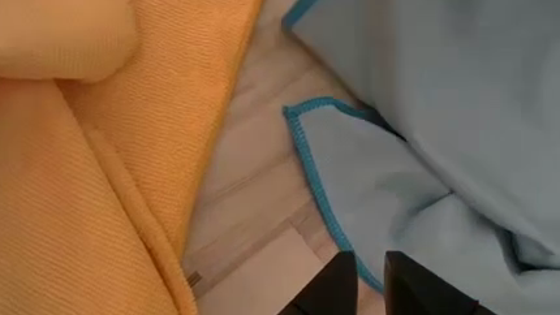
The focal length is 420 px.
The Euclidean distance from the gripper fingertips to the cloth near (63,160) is 5.3 in.
